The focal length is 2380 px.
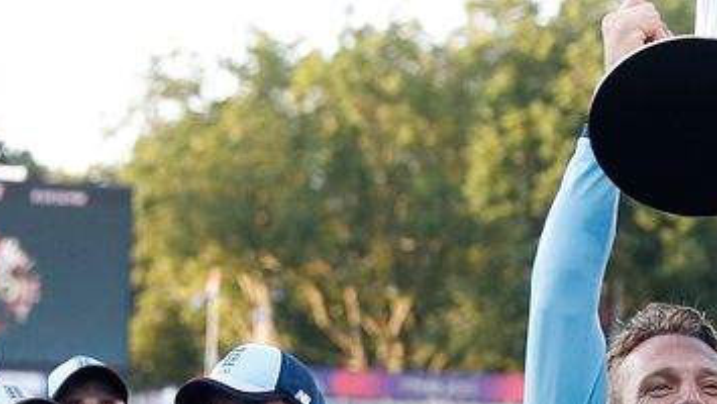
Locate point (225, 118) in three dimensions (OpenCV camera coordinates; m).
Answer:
(-3.47, -2.18, 62.40)

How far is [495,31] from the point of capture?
60.7 meters

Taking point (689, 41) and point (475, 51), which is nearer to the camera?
point (689, 41)

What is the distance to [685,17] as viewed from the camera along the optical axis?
51974mm

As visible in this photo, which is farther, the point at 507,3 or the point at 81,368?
the point at 507,3

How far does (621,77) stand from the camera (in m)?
3.86

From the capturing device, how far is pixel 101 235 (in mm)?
23891

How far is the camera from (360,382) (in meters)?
45.5

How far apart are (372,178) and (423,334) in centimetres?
472

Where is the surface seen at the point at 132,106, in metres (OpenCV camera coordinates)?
(-6.02, -2.55, 63.92)

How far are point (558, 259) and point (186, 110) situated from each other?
60183 millimetres

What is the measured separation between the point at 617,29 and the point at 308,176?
57.8m

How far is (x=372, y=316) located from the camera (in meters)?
61.0

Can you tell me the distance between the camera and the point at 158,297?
6406 cm

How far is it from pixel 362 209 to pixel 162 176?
17.3ft

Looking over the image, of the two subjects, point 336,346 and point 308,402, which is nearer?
point 308,402

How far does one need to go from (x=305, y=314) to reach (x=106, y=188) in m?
39.0

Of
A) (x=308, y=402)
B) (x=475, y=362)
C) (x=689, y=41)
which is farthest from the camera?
(x=475, y=362)

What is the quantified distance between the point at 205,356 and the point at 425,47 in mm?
10534

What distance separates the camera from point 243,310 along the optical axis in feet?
206

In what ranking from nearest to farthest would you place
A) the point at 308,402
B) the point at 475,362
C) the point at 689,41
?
the point at 689,41 < the point at 308,402 < the point at 475,362

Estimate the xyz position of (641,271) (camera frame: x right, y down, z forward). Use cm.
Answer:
(640, 158, 5379)

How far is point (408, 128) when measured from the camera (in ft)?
201
